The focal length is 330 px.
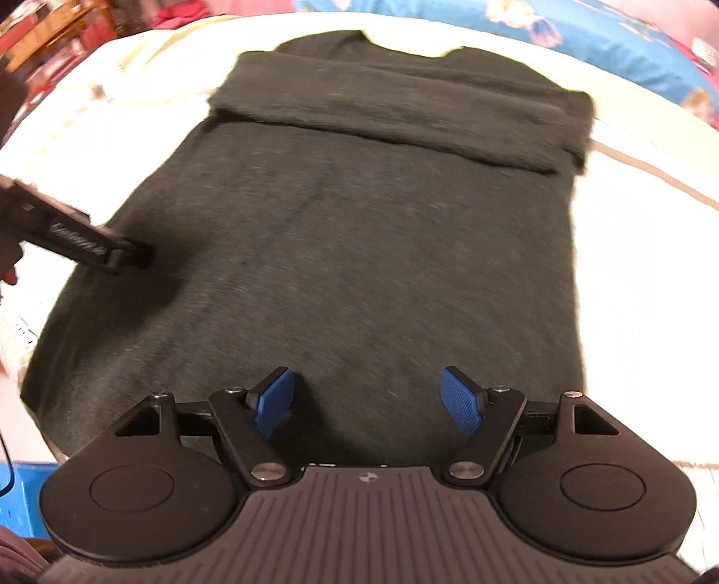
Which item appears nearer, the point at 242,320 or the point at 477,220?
the point at 242,320

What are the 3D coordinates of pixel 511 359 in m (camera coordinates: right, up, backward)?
(0.074, -0.034, -0.163)

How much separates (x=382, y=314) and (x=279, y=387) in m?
0.08

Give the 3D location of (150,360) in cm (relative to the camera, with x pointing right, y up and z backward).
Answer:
(-13.2, -4.0, -16.9)

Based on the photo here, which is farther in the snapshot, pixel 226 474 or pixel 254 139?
pixel 254 139

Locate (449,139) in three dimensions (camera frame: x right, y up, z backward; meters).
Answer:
(0.065, 0.126, -0.249)

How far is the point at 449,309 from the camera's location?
180 mm

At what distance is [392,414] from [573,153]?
0.25 m

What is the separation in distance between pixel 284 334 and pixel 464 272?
0.353 ft

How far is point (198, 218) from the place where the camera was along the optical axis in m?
0.22

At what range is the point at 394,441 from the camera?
0.15m

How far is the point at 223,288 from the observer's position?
0.19 meters

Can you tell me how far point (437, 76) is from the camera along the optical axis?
0.29 m

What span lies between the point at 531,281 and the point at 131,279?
26.8cm

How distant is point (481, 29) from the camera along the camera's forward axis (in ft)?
2.12

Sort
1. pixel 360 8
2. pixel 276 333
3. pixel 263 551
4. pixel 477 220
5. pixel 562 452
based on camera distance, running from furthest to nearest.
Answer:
pixel 360 8
pixel 477 220
pixel 276 333
pixel 562 452
pixel 263 551

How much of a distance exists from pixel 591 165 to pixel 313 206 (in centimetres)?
25.3

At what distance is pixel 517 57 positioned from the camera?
1.091 ft

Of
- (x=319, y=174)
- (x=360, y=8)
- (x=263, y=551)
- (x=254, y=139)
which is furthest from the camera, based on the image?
(x=360, y=8)

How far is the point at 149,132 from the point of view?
0.33 meters

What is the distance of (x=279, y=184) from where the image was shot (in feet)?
0.78

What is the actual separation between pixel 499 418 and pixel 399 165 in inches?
8.31

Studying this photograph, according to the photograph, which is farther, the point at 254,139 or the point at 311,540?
the point at 254,139
